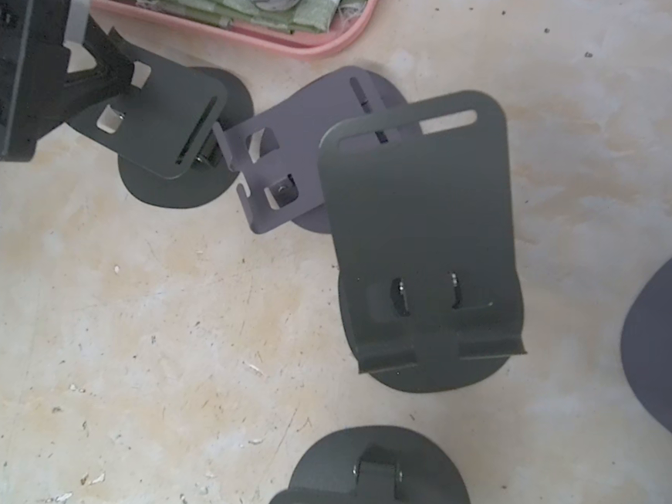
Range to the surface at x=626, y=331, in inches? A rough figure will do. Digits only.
9
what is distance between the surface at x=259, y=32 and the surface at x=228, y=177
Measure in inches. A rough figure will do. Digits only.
3
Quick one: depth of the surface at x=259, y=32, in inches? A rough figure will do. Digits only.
12
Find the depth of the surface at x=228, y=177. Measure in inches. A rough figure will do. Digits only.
11
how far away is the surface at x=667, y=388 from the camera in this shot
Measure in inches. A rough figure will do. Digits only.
9
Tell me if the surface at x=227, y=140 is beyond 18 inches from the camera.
No
